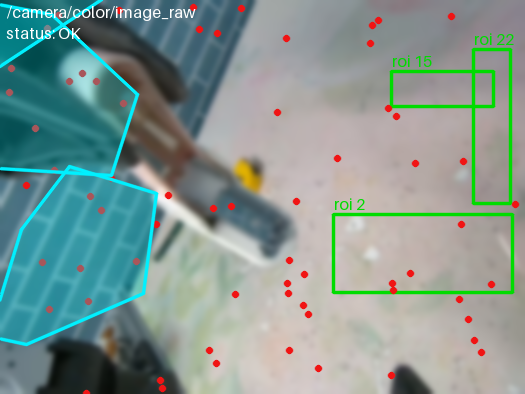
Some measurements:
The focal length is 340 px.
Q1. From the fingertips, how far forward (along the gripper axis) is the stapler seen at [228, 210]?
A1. 5.7 cm

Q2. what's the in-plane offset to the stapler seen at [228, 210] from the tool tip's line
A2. 1.9 cm to the left and 2.0 cm up

